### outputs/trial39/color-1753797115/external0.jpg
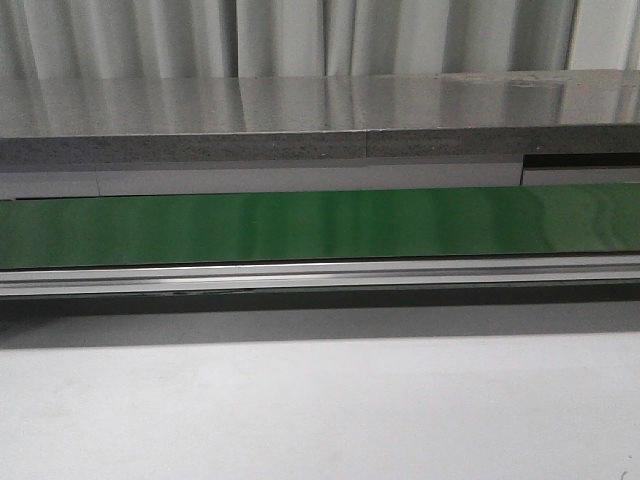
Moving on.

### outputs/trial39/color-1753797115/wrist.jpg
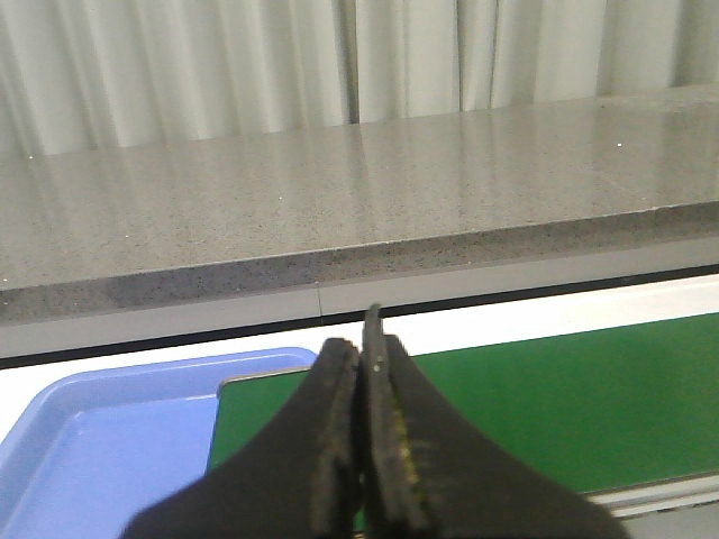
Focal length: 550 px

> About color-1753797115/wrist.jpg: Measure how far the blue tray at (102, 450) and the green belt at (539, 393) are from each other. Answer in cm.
I'd say 36.3 centimeters.
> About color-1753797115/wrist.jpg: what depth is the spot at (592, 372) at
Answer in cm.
I'd say 41.0 centimeters.
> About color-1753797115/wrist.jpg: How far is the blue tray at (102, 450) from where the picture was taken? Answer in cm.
Estimated at 47.4 centimeters.
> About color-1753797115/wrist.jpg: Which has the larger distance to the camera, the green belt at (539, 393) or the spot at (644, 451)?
It would be the green belt at (539, 393).
